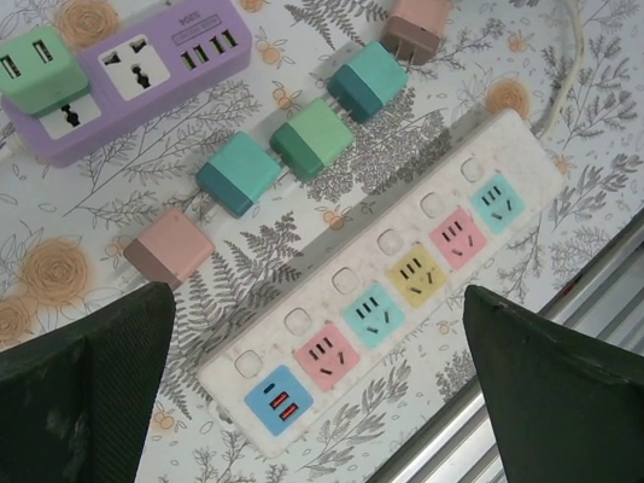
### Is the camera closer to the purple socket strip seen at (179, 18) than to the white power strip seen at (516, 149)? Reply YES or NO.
YES

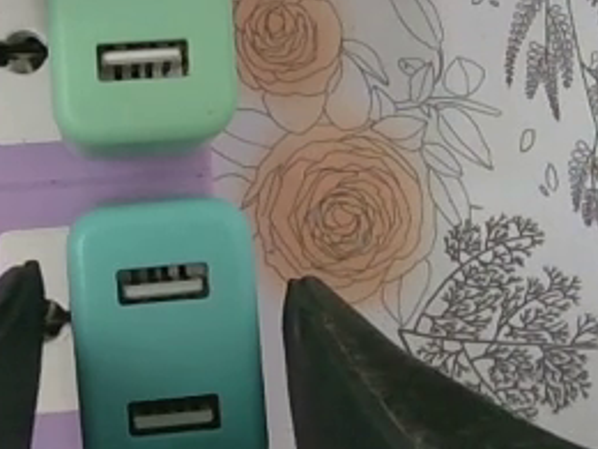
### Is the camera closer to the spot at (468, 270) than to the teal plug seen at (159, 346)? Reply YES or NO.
NO

